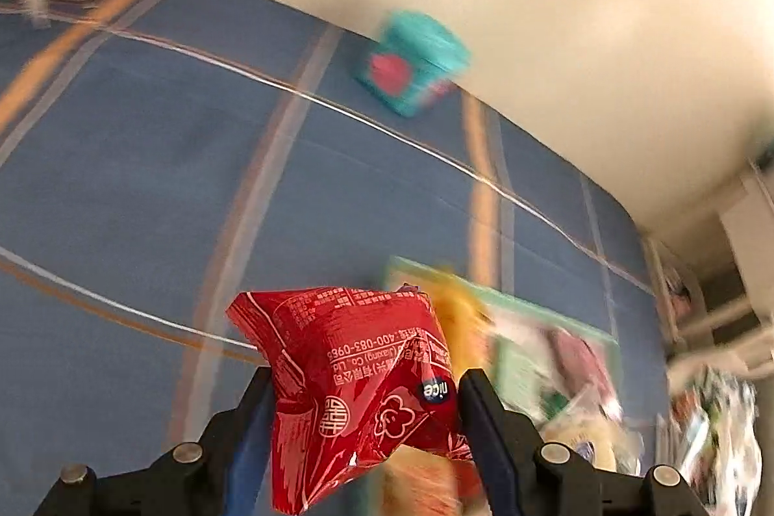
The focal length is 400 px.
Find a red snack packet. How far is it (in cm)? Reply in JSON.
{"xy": [350, 368], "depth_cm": 9.7}
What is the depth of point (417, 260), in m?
0.313
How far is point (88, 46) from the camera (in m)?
0.241
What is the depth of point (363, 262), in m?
0.289
